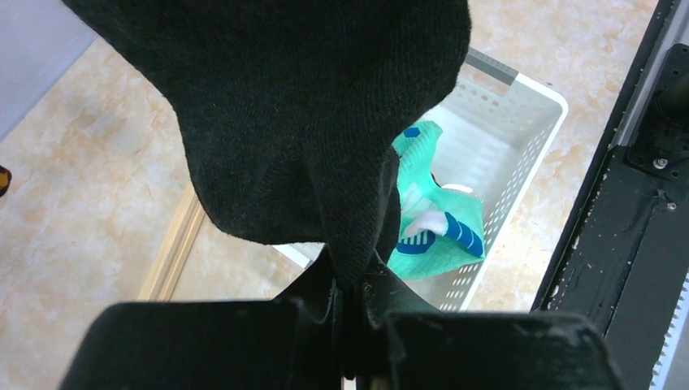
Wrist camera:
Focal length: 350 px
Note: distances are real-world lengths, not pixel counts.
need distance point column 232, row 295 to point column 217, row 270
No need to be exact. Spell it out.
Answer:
Four centimetres.
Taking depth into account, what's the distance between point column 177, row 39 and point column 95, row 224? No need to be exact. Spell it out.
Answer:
Forty-five centimetres.
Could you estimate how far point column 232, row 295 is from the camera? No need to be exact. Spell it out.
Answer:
Forty-one centimetres.
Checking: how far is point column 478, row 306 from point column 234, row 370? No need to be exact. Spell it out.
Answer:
Forty-one centimetres.
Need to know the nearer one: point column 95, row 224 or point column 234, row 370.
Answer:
Point column 234, row 370.
